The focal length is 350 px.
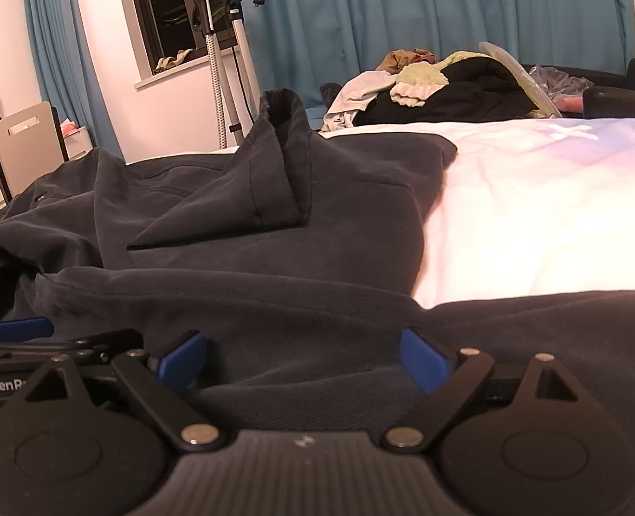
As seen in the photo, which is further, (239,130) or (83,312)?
(239,130)

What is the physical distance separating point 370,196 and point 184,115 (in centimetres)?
156.7

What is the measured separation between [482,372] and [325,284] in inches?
3.58

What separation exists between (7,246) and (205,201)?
0.17m

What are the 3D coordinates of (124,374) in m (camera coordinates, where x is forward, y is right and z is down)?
(0.075, -0.049, 0.030)

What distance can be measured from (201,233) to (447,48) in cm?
130.5

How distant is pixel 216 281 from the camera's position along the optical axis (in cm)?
16.4

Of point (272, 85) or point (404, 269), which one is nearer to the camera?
point (404, 269)

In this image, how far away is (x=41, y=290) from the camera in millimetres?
197

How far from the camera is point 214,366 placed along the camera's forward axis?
14.2cm

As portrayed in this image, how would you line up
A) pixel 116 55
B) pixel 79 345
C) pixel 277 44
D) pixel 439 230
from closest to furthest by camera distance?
1. pixel 79 345
2. pixel 439 230
3. pixel 277 44
4. pixel 116 55

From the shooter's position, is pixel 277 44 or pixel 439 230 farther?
pixel 277 44

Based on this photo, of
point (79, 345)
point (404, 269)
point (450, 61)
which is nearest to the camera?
point (79, 345)

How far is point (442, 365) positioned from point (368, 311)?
60 mm

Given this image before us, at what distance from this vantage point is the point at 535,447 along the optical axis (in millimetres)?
48

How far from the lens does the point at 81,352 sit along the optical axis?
105mm

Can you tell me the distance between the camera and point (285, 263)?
0.620ft

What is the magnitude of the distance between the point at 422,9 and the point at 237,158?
120.2cm

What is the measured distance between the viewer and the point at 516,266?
169mm

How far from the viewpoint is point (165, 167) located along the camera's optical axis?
36.9cm

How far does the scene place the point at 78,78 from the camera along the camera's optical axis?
131.7cm

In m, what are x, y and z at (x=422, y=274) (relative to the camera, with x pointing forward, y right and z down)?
(0.180, 0.056, 0.009)

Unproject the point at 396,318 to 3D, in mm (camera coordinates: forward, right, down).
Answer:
(153, 36, 27)
